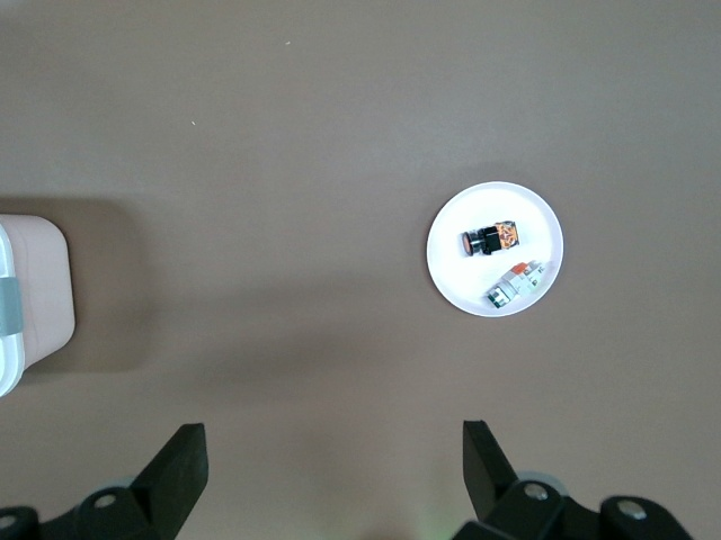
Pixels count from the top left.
(1) Check whether the distance from the camera to the point at (447, 33) exceeds 90 centimeters.
Solution: no
(2) Judging from the image, how far is the point at (647, 365) from the point at (25, 29)? Use a full sentence.
Solution: The point at (647, 365) and the point at (25, 29) sit about 98.1 centimeters from each other.
(3) What distance separates the point at (666, 521) from the camera? Use a full sentence.
Solution: The z-distance from the camera to the point at (666, 521) is 9.2 centimeters.
(4) how far apart the point at (132, 303) and the point at (666, 521)
Use a full sentence.
Solution: The straight-line distance between the point at (132, 303) and the point at (666, 521) is 67.3 centimeters.
(5) What's the depth to the point at (468, 370)? Use a full sentence.
Solution: The z-distance from the camera to the point at (468, 370) is 63.6 centimeters.
(6) Tell me how far into the scene the point at (647, 365) sits, measured from the camera. Use a full sentence.
Solution: The camera's distance to the point at (647, 365) comes out to 62.9 centimeters.
